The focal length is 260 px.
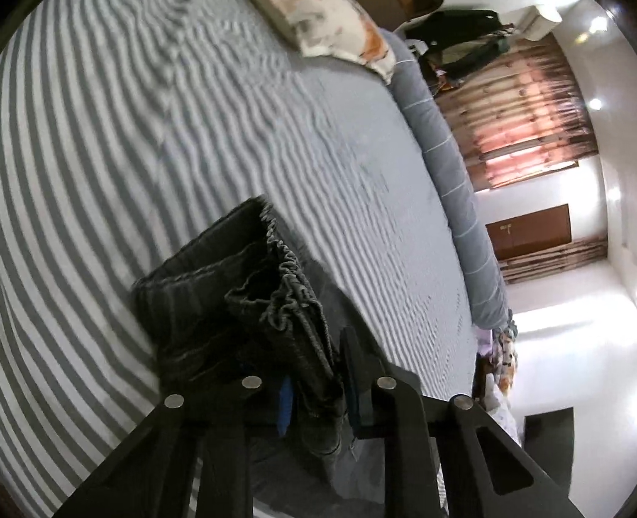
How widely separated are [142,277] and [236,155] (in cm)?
12.4

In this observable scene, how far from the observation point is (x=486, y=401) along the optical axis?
1409 millimetres

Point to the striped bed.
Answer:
(109,131)

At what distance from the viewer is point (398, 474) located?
0.132 feet

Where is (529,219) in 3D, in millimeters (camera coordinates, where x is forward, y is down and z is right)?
(2519, -559, 2836)

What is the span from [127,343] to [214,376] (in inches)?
2.15

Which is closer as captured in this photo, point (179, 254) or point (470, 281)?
point (179, 254)

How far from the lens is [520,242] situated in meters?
2.75

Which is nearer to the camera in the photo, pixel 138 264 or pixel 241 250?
pixel 138 264

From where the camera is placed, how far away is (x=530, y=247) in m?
2.68

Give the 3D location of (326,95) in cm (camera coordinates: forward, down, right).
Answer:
(34.0, -25.6, 1.3)

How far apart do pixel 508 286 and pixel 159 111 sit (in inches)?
157.12

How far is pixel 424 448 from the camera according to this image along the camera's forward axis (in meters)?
0.05

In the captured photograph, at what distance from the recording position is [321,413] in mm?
97

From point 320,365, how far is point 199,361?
3.03 inches

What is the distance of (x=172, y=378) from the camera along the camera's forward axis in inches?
4.49

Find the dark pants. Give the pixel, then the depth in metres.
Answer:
(217, 301), 0.140 metres

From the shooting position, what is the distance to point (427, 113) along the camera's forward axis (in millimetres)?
758

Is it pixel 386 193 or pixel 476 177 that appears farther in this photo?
pixel 476 177
